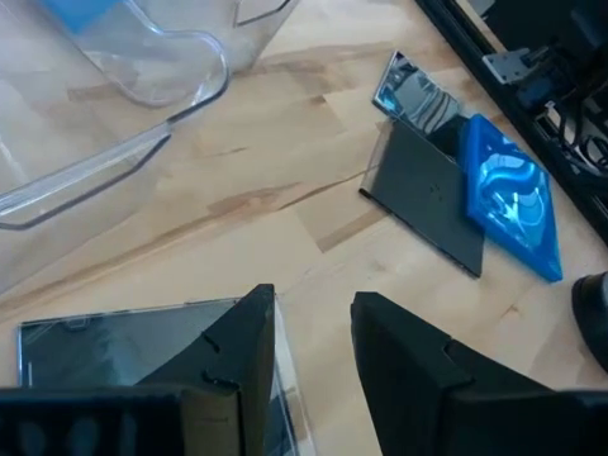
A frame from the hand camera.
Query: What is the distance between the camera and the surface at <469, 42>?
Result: ~0.636 metres.
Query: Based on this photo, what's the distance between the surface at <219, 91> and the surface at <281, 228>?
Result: ~0.130 metres.
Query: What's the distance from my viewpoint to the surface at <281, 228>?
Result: ~0.319 metres.
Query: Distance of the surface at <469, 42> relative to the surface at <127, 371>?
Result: ~0.653 metres.
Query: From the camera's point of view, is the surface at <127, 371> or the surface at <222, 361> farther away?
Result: The surface at <127, 371>.
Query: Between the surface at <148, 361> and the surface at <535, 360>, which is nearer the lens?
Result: The surface at <148, 361>.
